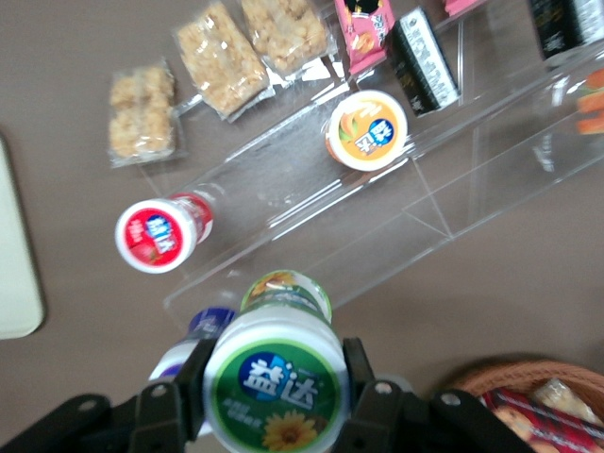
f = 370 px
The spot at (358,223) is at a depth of 437 millimetres.
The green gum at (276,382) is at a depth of 127 millimetres.
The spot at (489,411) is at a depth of 95 millimetres.
